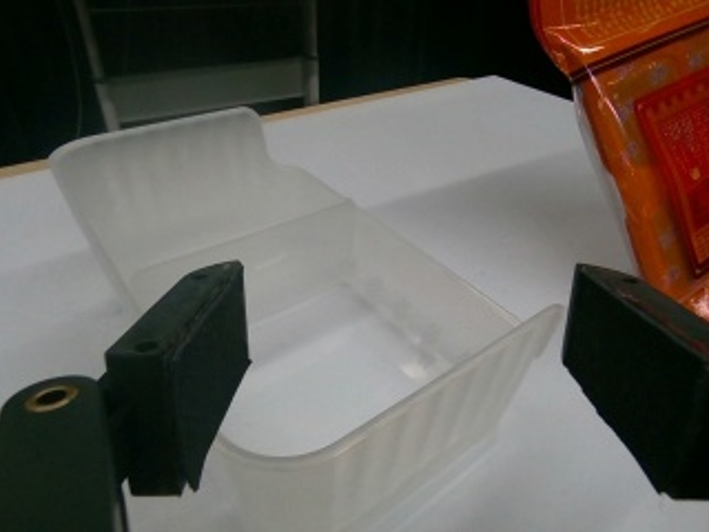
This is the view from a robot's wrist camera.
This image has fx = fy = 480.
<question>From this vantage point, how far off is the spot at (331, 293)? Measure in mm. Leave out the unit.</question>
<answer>308</answer>
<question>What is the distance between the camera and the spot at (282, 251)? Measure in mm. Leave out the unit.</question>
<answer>277</answer>
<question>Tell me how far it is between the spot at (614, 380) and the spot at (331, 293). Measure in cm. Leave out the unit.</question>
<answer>23.1</answer>
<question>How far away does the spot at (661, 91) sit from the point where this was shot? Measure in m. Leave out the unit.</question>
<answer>0.268</answer>
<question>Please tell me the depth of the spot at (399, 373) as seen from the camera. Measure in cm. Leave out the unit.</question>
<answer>26.0</answer>
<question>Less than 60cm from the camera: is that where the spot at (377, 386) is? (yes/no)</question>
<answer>yes</answer>
